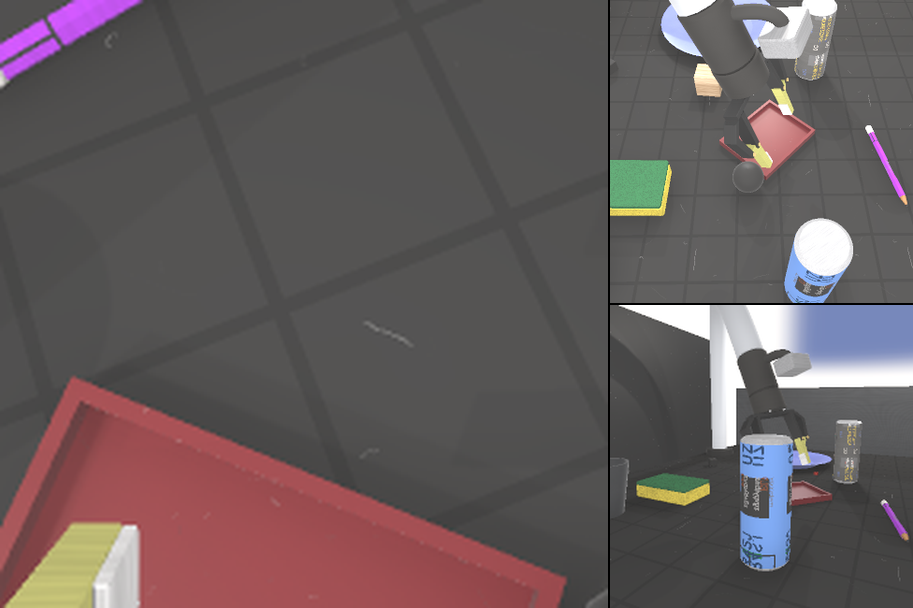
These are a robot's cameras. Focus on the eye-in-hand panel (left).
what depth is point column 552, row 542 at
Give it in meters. ~0.202 meters
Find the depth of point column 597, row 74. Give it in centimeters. ~22.7 centimeters
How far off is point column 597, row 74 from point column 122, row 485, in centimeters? ~15.1 centimeters
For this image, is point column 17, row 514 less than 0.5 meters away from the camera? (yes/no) yes
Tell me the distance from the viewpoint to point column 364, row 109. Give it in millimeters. ~231 millimeters
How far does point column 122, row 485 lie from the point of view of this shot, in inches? ~8.3 inches
